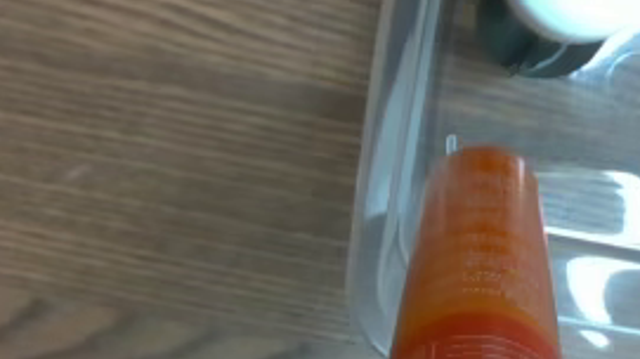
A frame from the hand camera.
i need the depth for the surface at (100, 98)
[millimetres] Roughly 270 mm
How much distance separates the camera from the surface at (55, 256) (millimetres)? Roughly 285 mm
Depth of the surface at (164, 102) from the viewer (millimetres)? Roughly 267 mm
